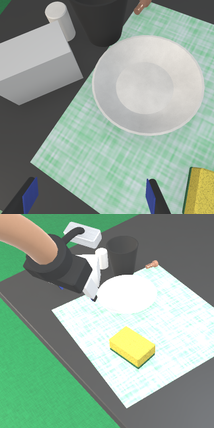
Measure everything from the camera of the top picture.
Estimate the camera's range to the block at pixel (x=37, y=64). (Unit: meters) 0.198 m.
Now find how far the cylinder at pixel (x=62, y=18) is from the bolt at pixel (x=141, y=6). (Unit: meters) 0.136 m.
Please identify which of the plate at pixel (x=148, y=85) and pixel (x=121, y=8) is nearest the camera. Pixel (x=121, y=8).
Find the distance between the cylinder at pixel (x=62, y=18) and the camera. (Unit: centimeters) 24.3 cm.
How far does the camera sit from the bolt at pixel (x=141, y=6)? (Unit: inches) 11.1 in.
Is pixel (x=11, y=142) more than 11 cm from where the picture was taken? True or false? True.
